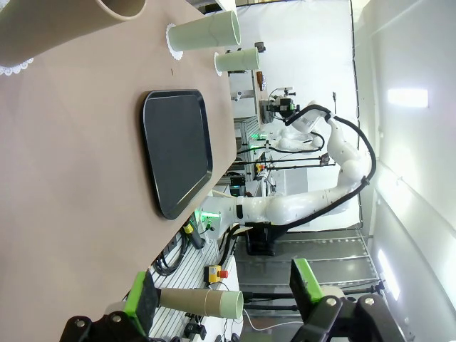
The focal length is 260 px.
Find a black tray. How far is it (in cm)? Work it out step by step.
Location: (173, 115)
Edge pixels: (169, 90), (185, 206)
Size in the image = sqrt((185 - 169)^2 + (206 - 90)^2) = 117 px
Physical size: about 26.3 cm
Distance = focal length * physical size / size in the image = 260 * 26.3 / 117 = 58.4 cm
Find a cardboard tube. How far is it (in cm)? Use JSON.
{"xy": [35, 26], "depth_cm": 13.0}
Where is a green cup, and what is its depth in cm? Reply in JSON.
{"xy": [217, 30], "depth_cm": 51.8}
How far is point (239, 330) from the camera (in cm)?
141.9
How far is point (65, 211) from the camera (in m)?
0.266
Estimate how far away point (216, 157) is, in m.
0.884
